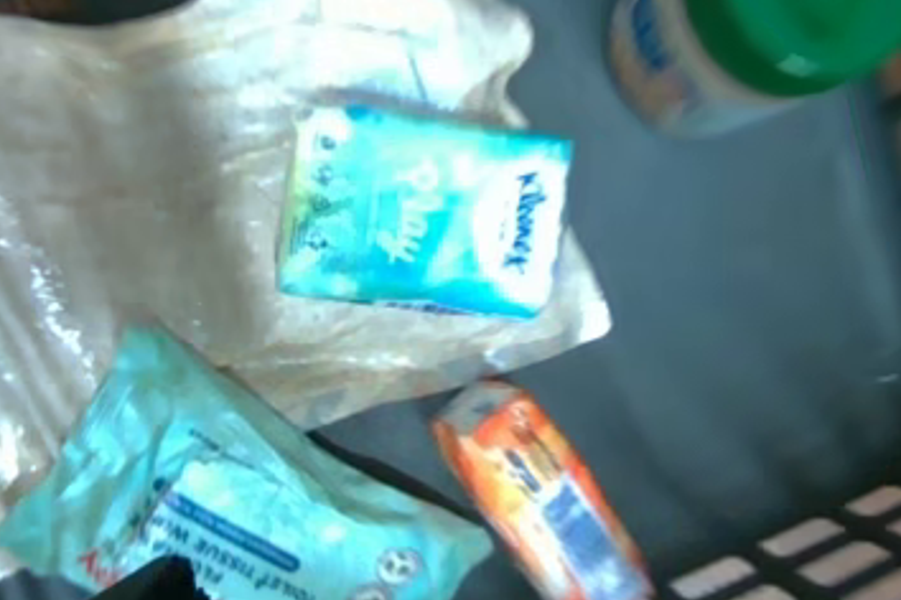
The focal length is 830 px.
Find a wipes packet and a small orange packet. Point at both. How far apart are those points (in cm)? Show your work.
Wipes packet: pixel (329, 558), depth ≈ 24.3 cm
Small orange packet: pixel (515, 463), depth ≈ 23.6 cm
Difference across the image ≈ 6.2 cm
Depth difference = 24.3 - 23.6 = 0.7 cm
Total distance = sqrt(difference across the image^2 + depth difference^2) = sqrt(6.2^2 + 0.7^2) = 6.2 cm
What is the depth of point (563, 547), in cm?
23.9
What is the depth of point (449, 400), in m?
0.283
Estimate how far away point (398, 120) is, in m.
0.220
